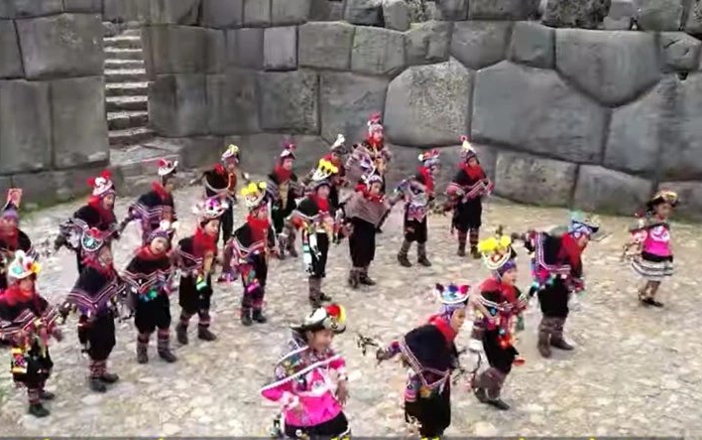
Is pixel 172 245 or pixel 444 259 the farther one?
pixel 444 259

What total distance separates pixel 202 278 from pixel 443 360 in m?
2.57

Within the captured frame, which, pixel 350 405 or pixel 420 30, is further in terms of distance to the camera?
pixel 420 30

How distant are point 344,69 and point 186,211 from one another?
124 inches

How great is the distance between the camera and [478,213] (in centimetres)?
887

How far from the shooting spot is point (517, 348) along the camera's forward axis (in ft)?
22.3

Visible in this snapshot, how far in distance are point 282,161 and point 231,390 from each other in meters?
3.40

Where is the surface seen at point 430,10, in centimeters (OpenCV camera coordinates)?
(125, -331, 1270)

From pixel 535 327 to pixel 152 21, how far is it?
8.23 metres

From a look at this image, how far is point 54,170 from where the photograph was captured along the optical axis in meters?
11.0

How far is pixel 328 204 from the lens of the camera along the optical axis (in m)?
8.00

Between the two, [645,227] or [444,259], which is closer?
[645,227]

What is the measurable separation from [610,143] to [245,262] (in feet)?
17.3

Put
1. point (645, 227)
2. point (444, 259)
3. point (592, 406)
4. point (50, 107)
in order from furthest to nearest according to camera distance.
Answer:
point (50, 107) → point (444, 259) → point (645, 227) → point (592, 406)

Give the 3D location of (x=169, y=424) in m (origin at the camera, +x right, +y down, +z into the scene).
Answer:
(-1.29, 1.45, 5.58)

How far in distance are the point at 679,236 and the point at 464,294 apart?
17.8 feet

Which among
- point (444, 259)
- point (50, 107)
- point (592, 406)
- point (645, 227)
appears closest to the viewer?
point (592, 406)

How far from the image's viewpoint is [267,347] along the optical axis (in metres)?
6.83

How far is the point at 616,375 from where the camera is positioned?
6241 mm

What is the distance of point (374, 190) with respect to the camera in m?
8.01

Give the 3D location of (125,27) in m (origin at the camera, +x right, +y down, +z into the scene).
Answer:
(-4.45, -3.79, 15.49)

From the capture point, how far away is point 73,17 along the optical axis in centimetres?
1068

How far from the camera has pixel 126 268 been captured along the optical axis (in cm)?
618
